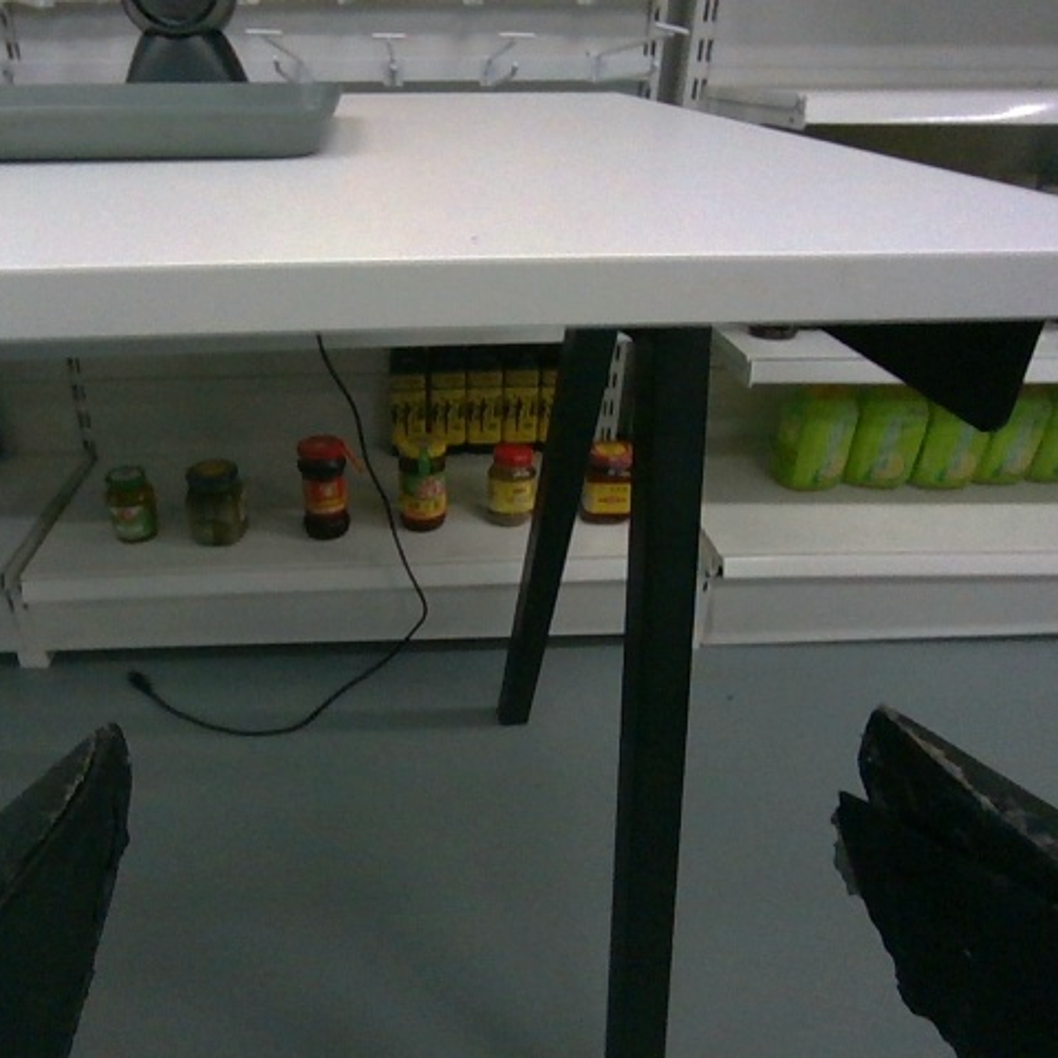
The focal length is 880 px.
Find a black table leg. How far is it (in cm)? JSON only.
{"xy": [662, 660], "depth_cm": 53.8}
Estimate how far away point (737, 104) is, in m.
1.132
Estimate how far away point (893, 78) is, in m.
1.277
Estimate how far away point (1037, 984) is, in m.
0.073
